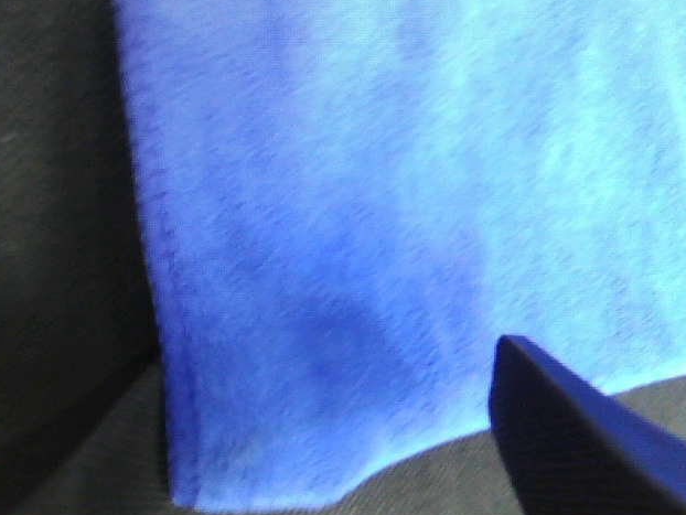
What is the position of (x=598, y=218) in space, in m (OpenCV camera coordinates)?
(0.073, -0.011, 0.157)

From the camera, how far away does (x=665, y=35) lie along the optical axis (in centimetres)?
15.7

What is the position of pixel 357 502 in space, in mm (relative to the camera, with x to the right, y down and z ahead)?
(4, 61, 140)

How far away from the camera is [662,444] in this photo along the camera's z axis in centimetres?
7.8

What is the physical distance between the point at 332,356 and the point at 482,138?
65 mm

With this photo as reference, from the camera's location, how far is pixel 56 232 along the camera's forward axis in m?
0.100

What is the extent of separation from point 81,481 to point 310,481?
0.184 ft

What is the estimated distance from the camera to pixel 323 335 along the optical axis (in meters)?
0.120

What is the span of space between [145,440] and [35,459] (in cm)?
2.4

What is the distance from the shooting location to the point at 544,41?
139mm

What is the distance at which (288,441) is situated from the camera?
0.116m

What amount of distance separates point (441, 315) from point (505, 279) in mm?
22

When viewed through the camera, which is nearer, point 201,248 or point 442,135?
point 201,248

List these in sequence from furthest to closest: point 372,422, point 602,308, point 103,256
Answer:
1. point 602,308
2. point 372,422
3. point 103,256

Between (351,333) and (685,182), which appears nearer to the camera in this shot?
(351,333)

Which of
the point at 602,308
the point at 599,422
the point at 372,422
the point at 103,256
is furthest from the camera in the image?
the point at 602,308

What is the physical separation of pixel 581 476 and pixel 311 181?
0.073 m

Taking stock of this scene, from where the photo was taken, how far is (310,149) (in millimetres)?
115

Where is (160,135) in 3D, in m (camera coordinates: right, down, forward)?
(-0.034, -0.023, 0.102)

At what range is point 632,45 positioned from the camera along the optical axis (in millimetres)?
152

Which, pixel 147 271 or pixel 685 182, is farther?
pixel 685 182

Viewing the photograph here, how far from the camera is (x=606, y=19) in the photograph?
0.481 ft

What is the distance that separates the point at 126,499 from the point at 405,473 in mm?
77
